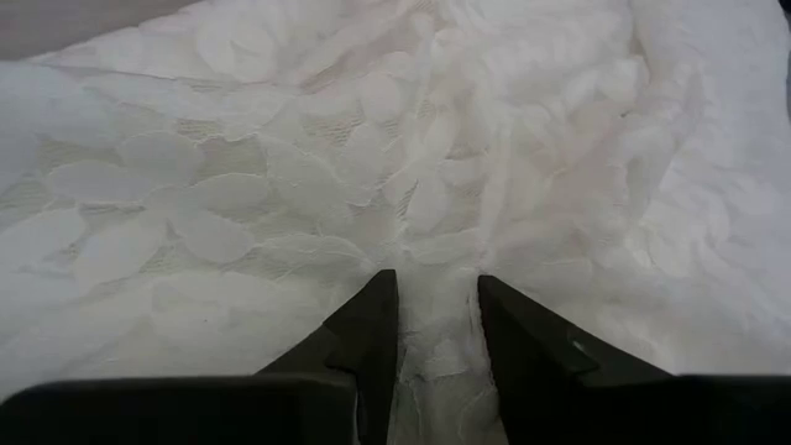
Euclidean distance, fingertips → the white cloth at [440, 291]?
It measures 0.6 centimetres.
